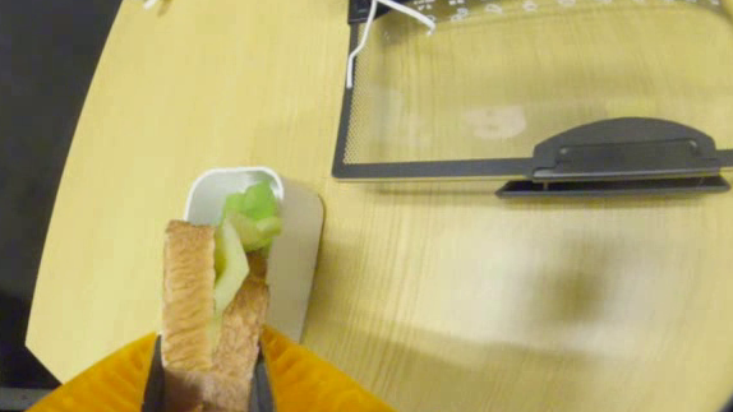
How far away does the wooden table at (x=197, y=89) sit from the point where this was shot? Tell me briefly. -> It's about 32.3cm away.
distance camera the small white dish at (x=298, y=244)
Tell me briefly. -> Maybe 21.1cm.
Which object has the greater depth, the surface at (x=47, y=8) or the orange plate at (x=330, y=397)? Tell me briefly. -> The surface at (x=47, y=8) is deeper.
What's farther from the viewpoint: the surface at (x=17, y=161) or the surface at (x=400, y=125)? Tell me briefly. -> The surface at (x=17, y=161) is more distant.
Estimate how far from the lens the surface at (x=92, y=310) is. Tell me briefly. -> That's 30.7cm.
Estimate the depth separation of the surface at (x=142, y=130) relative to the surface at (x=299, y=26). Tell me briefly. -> Estimated 5.1cm.
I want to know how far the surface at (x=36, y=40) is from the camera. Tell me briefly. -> 58.5cm from the camera.
